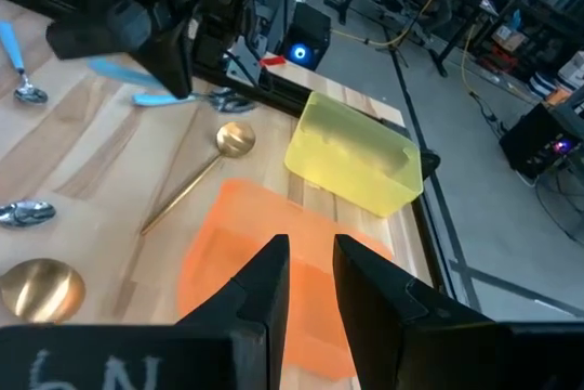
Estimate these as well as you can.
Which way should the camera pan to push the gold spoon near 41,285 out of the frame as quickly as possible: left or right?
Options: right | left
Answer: right
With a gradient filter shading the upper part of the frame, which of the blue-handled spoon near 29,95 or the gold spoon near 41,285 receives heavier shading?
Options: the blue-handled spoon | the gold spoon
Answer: the blue-handled spoon
